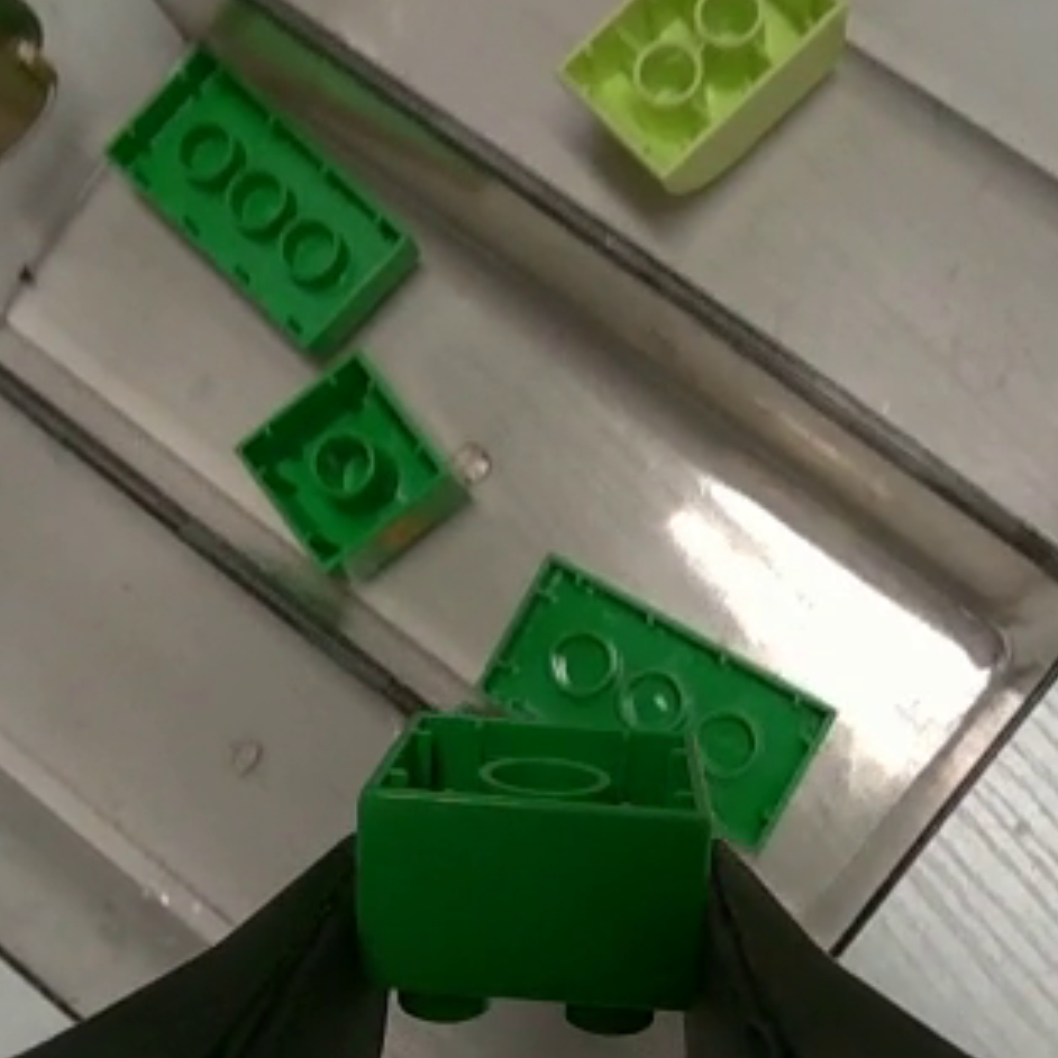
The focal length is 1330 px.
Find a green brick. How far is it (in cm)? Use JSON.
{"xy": [224, 166], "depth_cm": 27.1}
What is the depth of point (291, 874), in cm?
27.8
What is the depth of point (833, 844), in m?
0.263
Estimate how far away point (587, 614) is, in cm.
26.2
